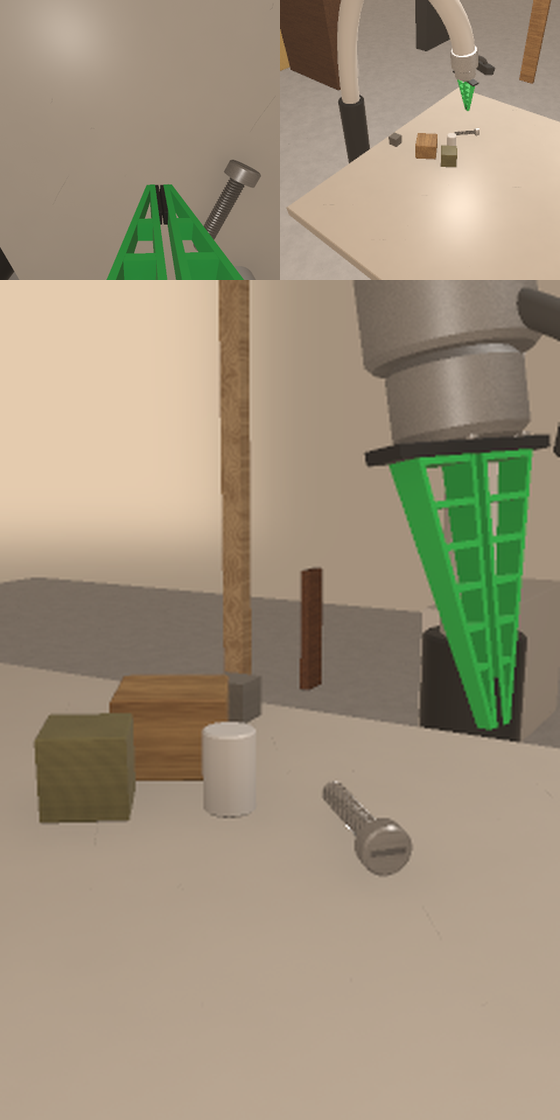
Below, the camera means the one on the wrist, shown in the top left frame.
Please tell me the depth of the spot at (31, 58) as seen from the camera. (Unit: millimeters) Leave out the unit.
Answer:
164
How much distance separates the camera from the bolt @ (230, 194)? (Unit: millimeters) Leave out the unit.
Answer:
162
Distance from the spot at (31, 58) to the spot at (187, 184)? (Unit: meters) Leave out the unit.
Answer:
0.151
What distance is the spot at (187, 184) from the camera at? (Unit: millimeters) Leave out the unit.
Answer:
178
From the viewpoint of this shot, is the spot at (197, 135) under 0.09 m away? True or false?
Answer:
False.
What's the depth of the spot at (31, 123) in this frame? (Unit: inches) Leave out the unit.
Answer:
6.8
